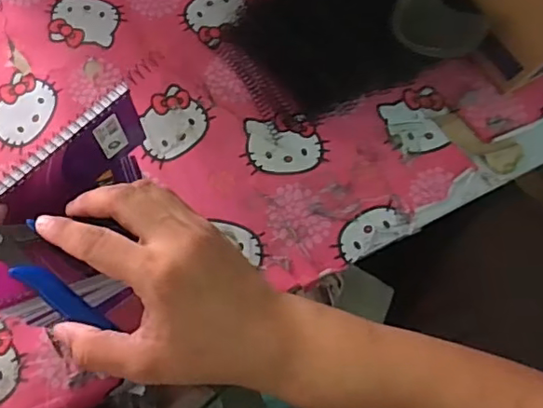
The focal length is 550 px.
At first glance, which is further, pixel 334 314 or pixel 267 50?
pixel 267 50

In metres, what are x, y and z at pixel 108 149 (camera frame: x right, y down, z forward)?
(-0.117, -0.039, 0.383)

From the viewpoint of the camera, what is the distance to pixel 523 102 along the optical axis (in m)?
0.644

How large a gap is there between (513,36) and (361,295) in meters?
0.706

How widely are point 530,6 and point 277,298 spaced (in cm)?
40.0

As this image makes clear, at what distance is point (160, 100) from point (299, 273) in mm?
234

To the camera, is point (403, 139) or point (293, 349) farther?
point (403, 139)

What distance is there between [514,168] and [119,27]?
461 mm

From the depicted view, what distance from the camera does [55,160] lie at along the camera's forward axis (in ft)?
1.114

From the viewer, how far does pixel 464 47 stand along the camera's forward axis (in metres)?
0.556

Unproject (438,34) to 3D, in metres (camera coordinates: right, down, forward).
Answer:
(0.159, -0.168, 0.547)

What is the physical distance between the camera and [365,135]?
2.026 feet

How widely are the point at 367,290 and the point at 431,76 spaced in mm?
619

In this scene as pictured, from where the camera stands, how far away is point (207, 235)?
1.026ft

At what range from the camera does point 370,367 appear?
33.5 centimetres

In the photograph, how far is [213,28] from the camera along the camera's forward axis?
62.8cm

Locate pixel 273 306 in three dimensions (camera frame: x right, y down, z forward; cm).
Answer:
(-0.2, 5.5, 33.1)

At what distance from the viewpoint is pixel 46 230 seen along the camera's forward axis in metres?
0.310

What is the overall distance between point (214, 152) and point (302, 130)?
9.9 centimetres

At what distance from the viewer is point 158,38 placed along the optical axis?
2.017 ft
